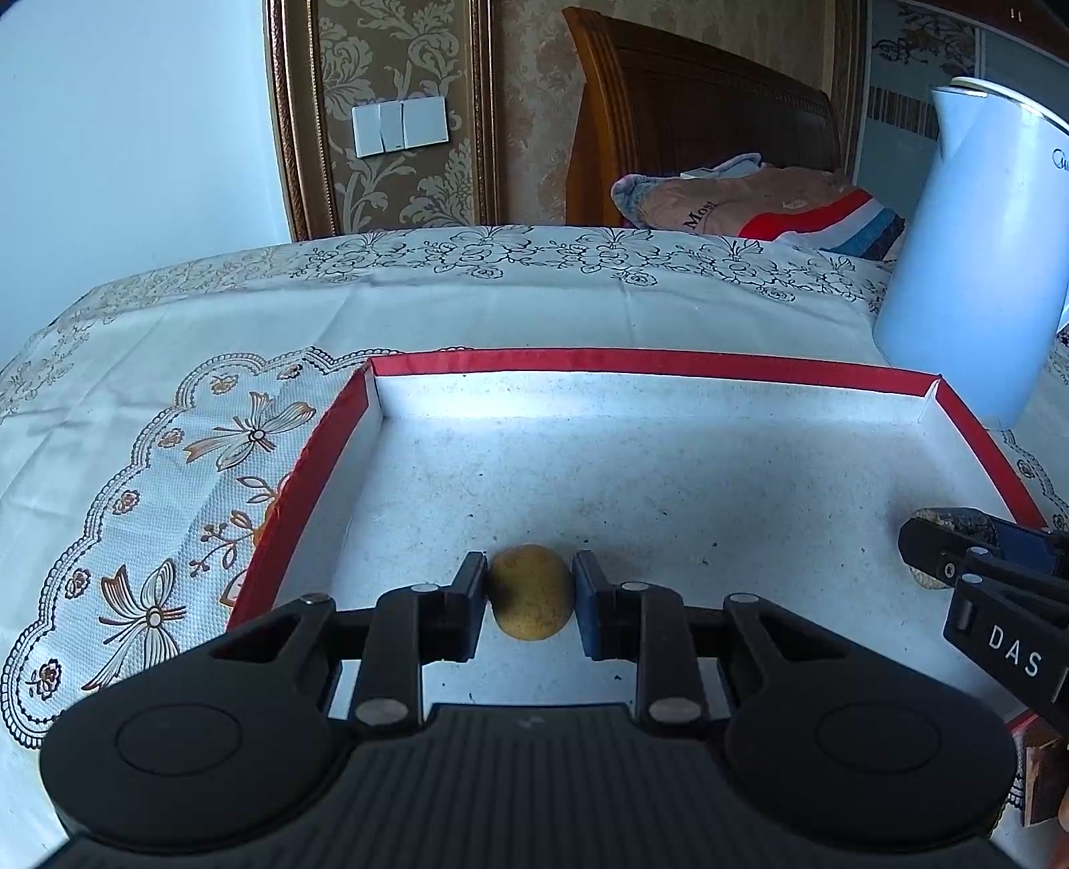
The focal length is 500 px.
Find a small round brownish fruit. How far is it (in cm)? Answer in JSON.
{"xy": [528, 583], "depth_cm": 14.1}
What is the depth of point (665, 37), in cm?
92.9
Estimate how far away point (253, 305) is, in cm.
35.6
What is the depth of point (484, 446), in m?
0.223
